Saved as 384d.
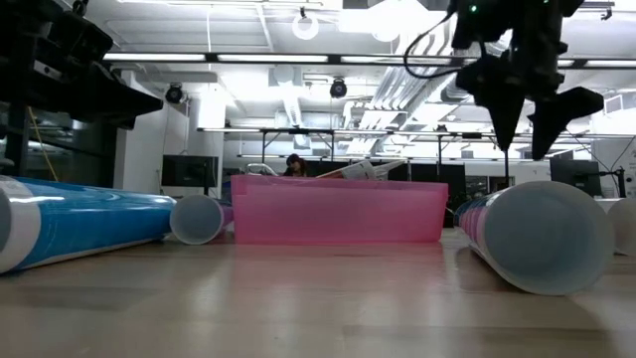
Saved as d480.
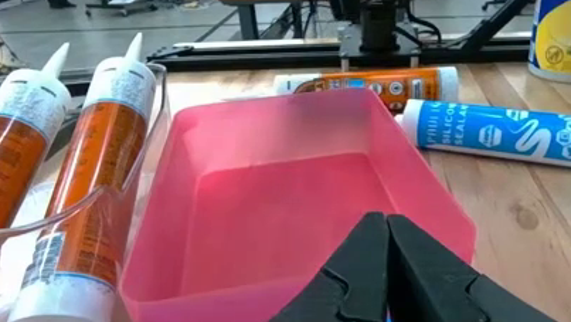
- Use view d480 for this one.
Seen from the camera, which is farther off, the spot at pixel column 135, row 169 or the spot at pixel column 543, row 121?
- My answer is the spot at pixel column 543, row 121.
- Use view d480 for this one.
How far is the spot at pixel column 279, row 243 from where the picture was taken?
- About 36 cm from the camera.
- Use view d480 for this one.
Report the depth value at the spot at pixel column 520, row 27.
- Around 72 cm.
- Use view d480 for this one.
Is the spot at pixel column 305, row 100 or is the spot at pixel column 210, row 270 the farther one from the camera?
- It's the spot at pixel column 305, row 100.
